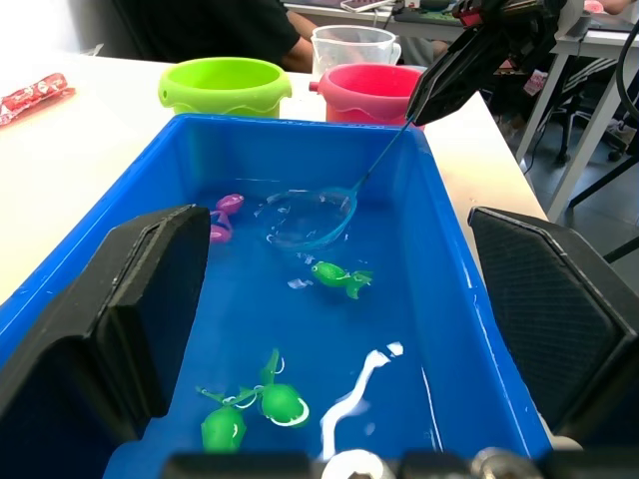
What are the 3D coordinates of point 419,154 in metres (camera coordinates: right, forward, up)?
(0.067, 0.255, 0.054)

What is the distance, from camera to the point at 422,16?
3.424 ft

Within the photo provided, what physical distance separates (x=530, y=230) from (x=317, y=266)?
19.2cm

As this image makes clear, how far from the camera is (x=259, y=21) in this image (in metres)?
0.921

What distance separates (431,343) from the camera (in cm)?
20.8

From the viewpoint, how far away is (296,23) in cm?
99.7

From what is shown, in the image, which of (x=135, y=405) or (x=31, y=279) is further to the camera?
(x=31, y=279)

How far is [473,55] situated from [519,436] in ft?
0.740

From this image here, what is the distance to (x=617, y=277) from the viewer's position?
0.062 metres

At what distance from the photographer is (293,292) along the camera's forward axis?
25.4cm

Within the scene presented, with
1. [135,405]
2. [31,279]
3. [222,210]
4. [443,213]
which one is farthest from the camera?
[222,210]

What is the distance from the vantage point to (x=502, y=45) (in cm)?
25.0

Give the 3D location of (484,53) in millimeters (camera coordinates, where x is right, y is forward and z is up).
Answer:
(108, 249, 118)

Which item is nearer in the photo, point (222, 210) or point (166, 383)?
point (166, 383)

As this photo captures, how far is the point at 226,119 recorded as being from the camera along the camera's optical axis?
312 mm

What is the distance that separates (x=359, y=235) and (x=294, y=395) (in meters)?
0.140

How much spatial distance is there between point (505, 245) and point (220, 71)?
1.301 feet

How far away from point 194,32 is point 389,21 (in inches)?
19.95

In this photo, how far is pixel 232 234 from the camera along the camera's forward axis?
0.305 m

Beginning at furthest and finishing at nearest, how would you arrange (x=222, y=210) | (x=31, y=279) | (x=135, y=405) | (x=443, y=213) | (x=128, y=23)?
(x=128, y=23) → (x=222, y=210) → (x=443, y=213) → (x=31, y=279) → (x=135, y=405)

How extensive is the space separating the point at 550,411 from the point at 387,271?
0.200 metres

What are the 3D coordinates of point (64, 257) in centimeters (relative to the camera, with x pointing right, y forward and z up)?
(-11.7, 18.0, -0.9)

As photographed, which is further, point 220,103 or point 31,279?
point 220,103
